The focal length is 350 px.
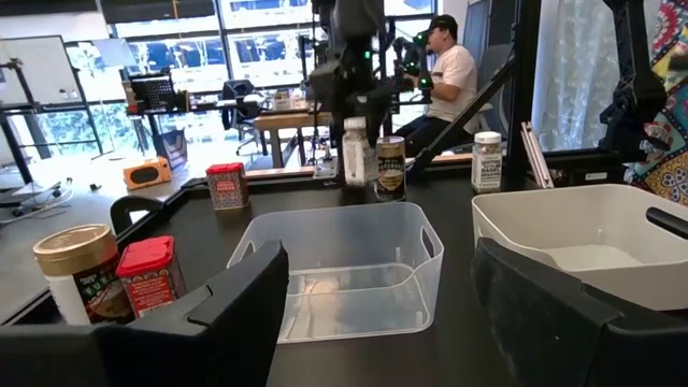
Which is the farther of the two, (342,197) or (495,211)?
(342,197)

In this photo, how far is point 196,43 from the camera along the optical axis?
10.948ft

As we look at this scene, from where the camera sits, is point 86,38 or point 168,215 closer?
point 168,215

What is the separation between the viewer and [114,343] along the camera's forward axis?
37 mm

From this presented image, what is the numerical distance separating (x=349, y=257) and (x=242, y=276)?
14.59 inches

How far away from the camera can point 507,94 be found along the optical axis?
27.60 inches

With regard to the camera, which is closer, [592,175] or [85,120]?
[592,175]

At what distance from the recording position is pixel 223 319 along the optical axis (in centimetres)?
6.2

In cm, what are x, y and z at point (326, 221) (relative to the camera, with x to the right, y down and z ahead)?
(-2.6, 2.8, 43.7)

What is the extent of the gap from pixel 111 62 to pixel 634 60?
392.7 cm

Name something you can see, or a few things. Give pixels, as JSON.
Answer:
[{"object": "person", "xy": [446, 75]}]

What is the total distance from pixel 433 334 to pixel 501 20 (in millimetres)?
2802

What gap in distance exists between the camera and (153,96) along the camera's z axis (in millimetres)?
2585

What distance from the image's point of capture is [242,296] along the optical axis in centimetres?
7.0

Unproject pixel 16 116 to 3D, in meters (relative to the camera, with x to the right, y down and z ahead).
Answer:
(-3.011, -0.757, 3.146)

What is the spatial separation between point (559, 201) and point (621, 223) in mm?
80

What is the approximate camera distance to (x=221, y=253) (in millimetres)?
510

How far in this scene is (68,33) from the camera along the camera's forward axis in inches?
125.37
